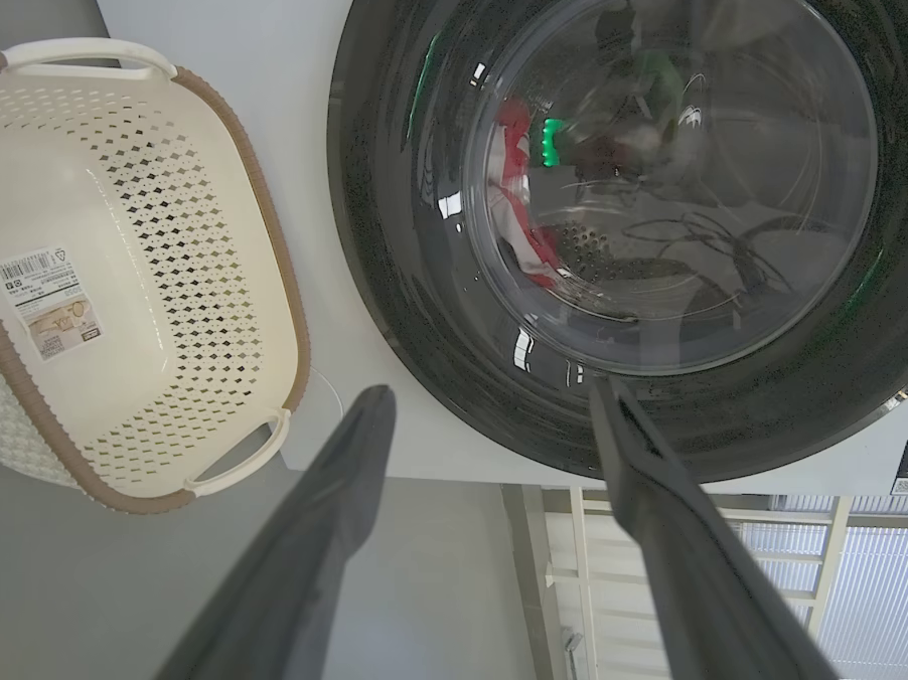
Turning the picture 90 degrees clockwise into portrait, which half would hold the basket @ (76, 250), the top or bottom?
top
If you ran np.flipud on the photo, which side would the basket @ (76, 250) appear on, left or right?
left
